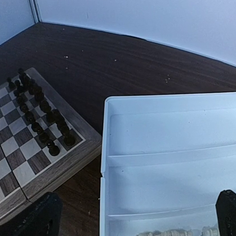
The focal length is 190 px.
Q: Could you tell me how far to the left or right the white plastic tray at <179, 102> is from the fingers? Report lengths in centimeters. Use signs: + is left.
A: -7.1
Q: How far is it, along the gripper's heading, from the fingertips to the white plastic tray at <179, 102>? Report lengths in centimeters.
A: 23.6
